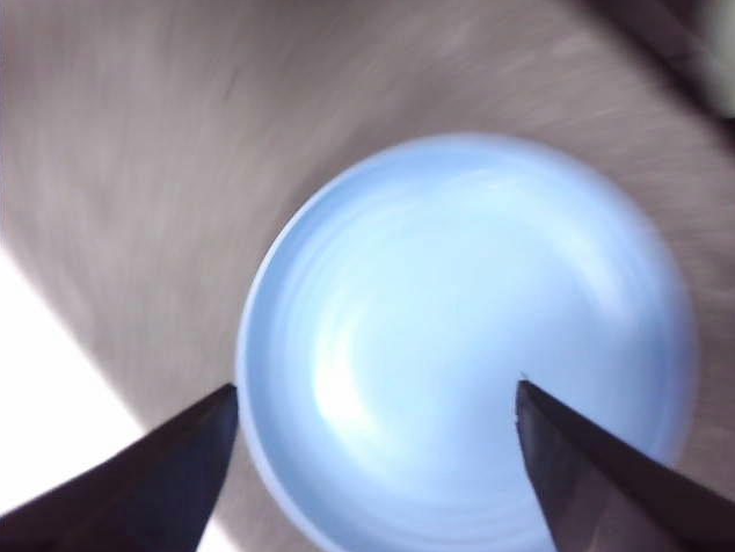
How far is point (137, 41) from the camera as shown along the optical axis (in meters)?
0.310

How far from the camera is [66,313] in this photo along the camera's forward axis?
0.286m

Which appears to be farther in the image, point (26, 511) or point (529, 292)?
point (529, 292)

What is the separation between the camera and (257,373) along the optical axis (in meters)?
0.246

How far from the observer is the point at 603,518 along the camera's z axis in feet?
0.274

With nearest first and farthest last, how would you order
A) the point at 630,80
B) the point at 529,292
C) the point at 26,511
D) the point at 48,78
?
the point at 26,511, the point at 529,292, the point at 630,80, the point at 48,78

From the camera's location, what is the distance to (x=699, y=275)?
0.824ft

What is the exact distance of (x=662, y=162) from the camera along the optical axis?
0.263 m

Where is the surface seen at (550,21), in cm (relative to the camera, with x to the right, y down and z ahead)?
(9.9, -13.8, 28.3)

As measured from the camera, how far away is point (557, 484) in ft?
0.326

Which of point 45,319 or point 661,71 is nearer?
point 661,71

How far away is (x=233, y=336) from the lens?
272 mm

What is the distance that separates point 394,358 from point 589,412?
0.092 m

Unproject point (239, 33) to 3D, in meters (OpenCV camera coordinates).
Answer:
(-0.074, -0.140, 0.304)

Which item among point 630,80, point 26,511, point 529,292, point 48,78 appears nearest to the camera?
point 26,511

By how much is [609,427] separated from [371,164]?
16.3 centimetres

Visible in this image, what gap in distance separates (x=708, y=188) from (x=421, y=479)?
0.657 feet

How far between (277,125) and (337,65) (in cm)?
4.8

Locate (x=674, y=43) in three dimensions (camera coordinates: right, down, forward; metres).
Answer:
(0.153, -0.116, 0.258)

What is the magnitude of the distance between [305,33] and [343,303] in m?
0.159

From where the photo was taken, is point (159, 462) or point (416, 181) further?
point (416, 181)

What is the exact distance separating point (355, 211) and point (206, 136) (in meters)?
0.103

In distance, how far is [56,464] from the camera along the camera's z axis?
272mm
